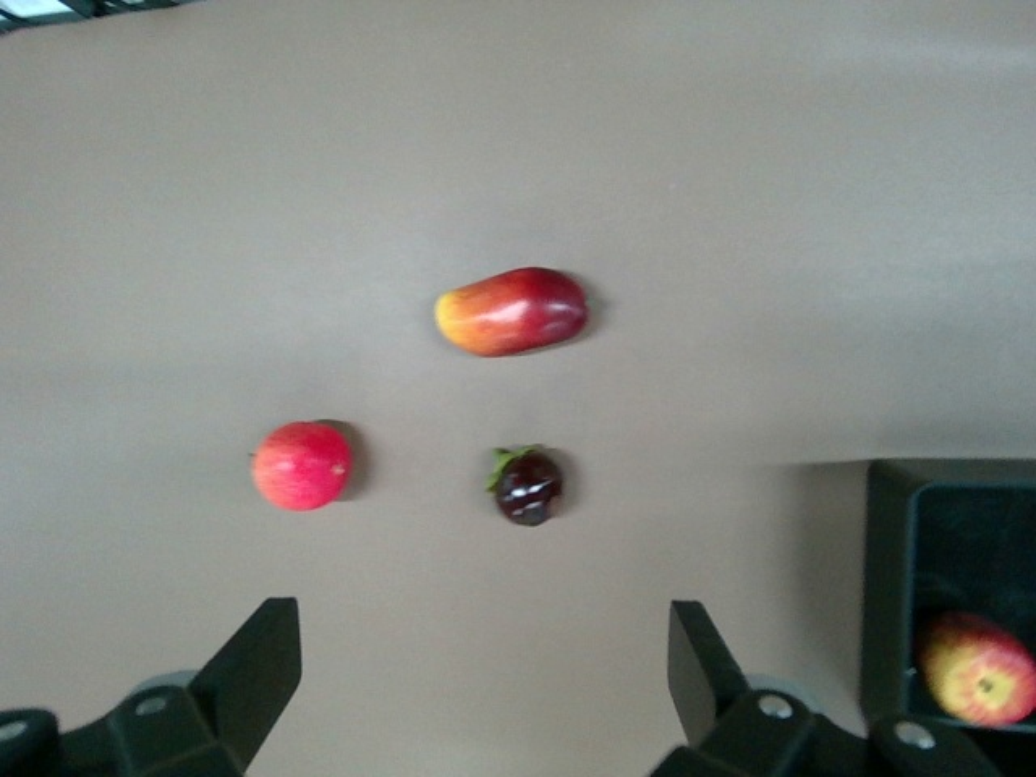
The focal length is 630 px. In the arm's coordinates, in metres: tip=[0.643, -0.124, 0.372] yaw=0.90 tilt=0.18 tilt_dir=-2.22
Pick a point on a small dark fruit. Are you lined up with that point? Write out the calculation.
Small dark fruit: at (526, 481)
Spot straight below the gripper: (589, 426)
Offset right in the image ≈ -0.047 m
Offset up in the image ≈ -0.037 m
Image right, in the arm's axes = (cos(yaw), sin(yaw)) = (cos(0.90), sin(0.90)) = (0.622, 0.783)
Image up, in the arm's axes = (-sin(yaw), cos(yaw)) = (-0.783, 0.622)
Move = offset right · image right + offset up · image up = -0.047 · (0.622, 0.783) + (-0.037) · (-0.783, 0.622) = (0.000, -0.060) m
Target = tip + move = (0.643, -0.124) + (0.000, -0.060) = (0.643, -0.184) m
Length of the move = √(0.000² + (-0.060)²) = 0.060 m
Lined up (within 0.02 m)? 0.060 ≥ 0.02, so no
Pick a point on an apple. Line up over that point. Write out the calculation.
Apple: at (976, 667)
Spot straight below the gripper: (589, 426)
Offset right in the image ≈ 0.276 m
Offset up in the image ≈ -0.161 m
Image right, in the arm's axes = (cos(yaw), sin(yaw)) = (cos(0.90), sin(0.90)) = (0.622, 0.783)
Image up, in the arm's axes = (-sin(yaw), cos(yaw)) = (-0.783, 0.622)
Move = offset right · image right + offset up · image up = 0.276 · (0.622, 0.783) + (-0.161) · (-0.783, 0.622) = (0.298, 0.116) m
Target = tip + move = (0.643, -0.124) + (0.298, 0.116) = (0.941, -0.008) m
Length of the move = √(0.298² + 0.116²) = 0.320 m
Lined up already (within 0.02 m)? 0.320 ≥ 0.02, so no
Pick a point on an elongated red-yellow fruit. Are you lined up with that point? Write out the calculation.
Elongated red-yellow fruit: at (526, 308)
Spot straight below the gripper: (589, 426)
Offset right in the image ≈ -0.041 m
Offset up in the image ≈ 0.099 m
Image right, in the arm's axes = (cos(yaw), sin(yaw)) = (cos(0.90), sin(0.90)) = (0.622, 0.783)
Image up, in the arm's axes = (-sin(yaw), cos(yaw)) = (-0.783, 0.622)
Move = offset right · image right + offset up · image up = -0.041 · (0.622, 0.783) + 0.099 · (-0.783, 0.622) = (-0.103, 0.029) m
Target = tip + move = (0.643, -0.124) + (-0.103, 0.029) = (0.540, -0.095) m
Length of the move = √((-0.103)² + 0.029²) = 0.107 m
Lined up (within 0.02 m)? 0.107 ≥ 0.02, so no
